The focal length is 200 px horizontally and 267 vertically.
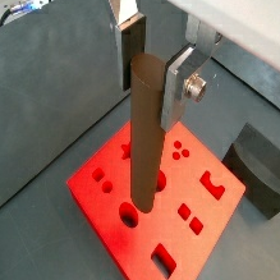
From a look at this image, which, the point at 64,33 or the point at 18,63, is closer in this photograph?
the point at 18,63

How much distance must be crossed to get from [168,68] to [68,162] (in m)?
0.352

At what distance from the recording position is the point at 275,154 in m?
0.423

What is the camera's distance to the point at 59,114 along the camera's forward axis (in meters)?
0.416

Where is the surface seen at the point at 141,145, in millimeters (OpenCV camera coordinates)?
(1, 3, 175)

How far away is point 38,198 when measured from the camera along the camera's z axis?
1.250ft

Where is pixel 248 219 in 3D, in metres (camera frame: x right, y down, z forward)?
(0.210, 0.115, 0.389)

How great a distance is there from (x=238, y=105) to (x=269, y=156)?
13.4 cm

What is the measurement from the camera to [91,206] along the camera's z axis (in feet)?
1.084

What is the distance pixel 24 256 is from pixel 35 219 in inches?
1.91

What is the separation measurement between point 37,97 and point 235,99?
48.0cm

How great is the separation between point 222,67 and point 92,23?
38.3 centimetres

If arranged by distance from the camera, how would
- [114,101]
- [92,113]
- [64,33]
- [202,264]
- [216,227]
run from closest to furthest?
[202,264], [216,227], [64,33], [92,113], [114,101]

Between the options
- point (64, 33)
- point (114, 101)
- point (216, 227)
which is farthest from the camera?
point (114, 101)

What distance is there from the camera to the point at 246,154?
17.77 inches

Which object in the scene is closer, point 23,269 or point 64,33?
point 23,269

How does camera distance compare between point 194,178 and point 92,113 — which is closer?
point 194,178

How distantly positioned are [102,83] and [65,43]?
10.3 centimetres

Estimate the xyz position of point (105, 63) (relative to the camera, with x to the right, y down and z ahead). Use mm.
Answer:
(-82, -136, 470)

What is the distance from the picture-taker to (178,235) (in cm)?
31.7

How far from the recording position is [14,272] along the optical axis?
32.4cm

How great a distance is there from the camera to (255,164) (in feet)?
1.446

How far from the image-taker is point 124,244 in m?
0.307
